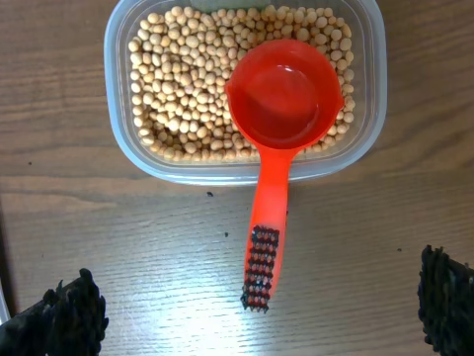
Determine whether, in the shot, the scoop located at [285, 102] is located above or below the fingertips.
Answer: above
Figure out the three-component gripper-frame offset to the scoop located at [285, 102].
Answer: 2.2 cm right; 3.1 cm up; 12.3 cm forward
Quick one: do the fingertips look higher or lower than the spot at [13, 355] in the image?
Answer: higher
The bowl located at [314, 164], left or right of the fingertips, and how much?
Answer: 4.0 cm right
